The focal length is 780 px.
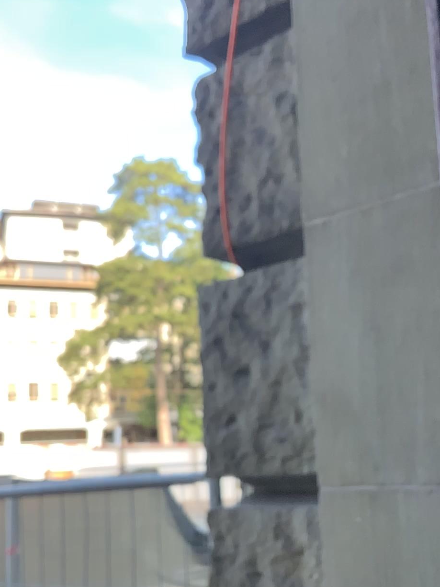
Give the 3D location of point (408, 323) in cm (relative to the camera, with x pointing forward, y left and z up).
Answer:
(133, -32, -5)

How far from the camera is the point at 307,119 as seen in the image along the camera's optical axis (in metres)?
1.56

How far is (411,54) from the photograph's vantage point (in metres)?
1.41

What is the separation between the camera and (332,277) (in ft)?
4.79

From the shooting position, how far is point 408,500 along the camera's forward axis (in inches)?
50.2

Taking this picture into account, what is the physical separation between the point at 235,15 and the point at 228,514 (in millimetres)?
1144

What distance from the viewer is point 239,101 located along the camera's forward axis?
181 cm

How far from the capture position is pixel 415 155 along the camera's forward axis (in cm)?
138

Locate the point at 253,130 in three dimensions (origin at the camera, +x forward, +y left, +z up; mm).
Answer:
(1767, -76, 364)

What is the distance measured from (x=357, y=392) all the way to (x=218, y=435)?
447mm

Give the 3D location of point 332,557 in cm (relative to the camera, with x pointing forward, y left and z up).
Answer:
(141, -21, -49)

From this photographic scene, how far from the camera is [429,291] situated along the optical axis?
4.30 ft

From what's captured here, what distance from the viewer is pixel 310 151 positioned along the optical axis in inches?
60.9

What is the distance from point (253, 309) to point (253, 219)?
202 mm

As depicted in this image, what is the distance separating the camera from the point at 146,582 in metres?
2.21
